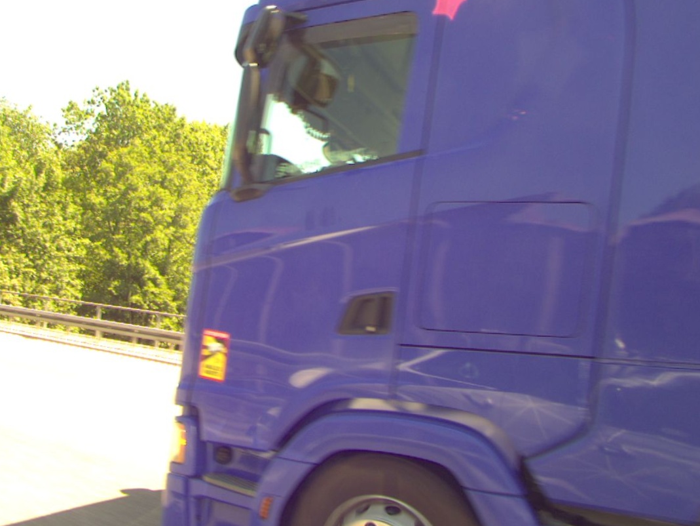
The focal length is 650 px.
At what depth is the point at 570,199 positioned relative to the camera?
266 cm

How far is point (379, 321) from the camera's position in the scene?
9.68ft

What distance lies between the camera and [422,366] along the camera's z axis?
2.83 meters

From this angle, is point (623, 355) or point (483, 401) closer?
point (623, 355)

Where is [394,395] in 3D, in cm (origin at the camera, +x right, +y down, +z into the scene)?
(19, 56, 287)

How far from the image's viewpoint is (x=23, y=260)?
29.1m

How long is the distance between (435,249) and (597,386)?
2.70ft

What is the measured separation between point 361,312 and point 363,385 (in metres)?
0.32

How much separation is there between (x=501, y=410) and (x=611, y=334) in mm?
488

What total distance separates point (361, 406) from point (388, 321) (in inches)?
15.3

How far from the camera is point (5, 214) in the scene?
3004 centimetres

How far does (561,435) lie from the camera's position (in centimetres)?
256

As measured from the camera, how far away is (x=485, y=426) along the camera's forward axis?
8.82 ft

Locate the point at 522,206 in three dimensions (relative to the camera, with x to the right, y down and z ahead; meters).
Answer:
(0.68, -0.21, 2.74)

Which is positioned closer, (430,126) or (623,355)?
(623,355)

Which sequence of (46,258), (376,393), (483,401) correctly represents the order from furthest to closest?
(46,258)
(376,393)
(483,401)

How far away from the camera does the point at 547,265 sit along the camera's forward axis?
8.76 feet

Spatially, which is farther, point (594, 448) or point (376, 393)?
point (376, 393)

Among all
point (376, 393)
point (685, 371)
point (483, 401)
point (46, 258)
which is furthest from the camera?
point (46, 258)

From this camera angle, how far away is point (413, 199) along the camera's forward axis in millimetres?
2967

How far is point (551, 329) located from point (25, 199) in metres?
33.6

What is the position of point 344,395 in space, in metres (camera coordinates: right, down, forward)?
(-0.03, 0.58, 2.94)

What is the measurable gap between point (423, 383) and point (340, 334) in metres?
0.45
